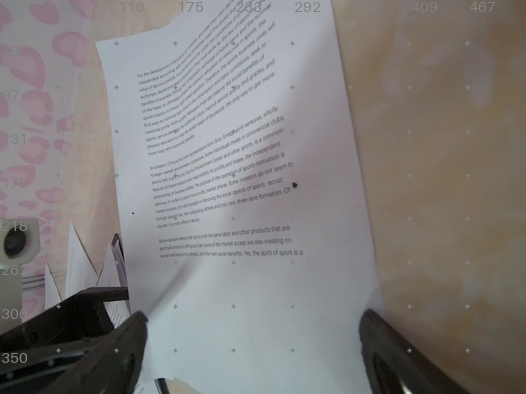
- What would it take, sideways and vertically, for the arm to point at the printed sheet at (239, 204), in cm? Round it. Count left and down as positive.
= (+1, -2)
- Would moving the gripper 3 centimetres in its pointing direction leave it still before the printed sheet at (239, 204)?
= yes
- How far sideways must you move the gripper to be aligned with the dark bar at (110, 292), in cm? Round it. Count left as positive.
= +12
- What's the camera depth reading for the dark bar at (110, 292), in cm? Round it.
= 20
